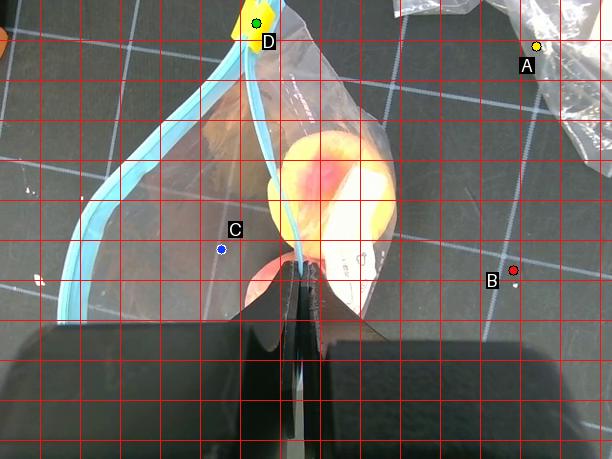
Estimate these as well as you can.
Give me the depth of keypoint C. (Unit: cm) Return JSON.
{"estimate_cm": 29.7}
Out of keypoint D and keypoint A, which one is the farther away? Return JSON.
{"estimate": "keypoint A"}
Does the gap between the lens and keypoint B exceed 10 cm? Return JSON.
{"estimate": true}
